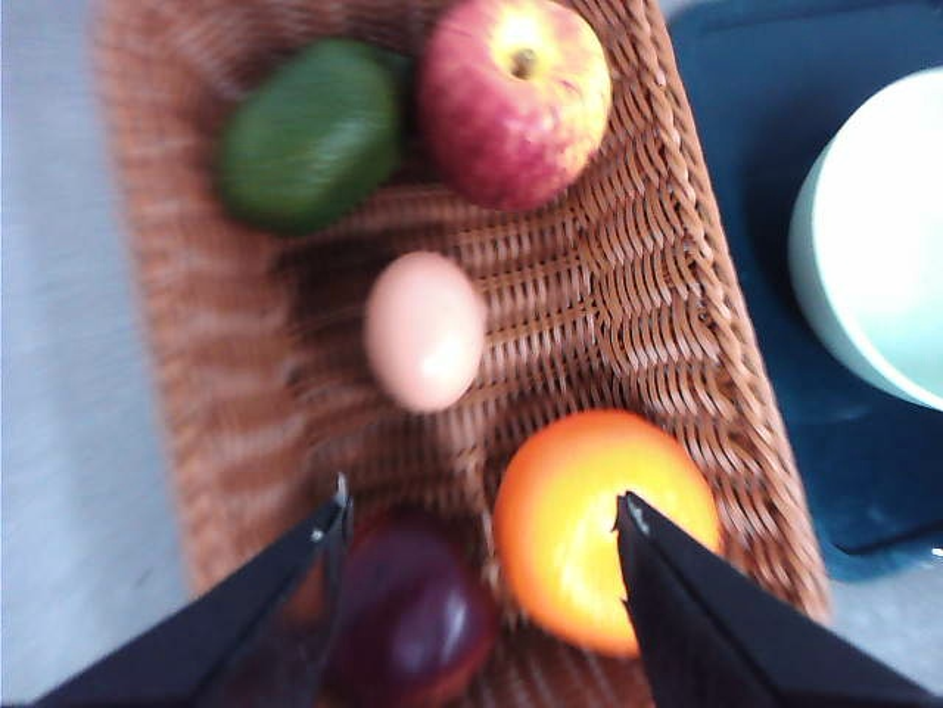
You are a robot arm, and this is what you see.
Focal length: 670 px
<question>Using top-left origin pixel coordinates, which of the egg @ (423,320) or the apple @ (516,87) has the minimum vertical coordinate?
a. the egg
b. the apple</question>
<answer>b</answer>
<question>After mirroring the image left-to-right, which would appear higher, the apple @ (516,87) or the egg @ (423,320)?
a. the egg
b. the apple</question>
<answer>b</answer>
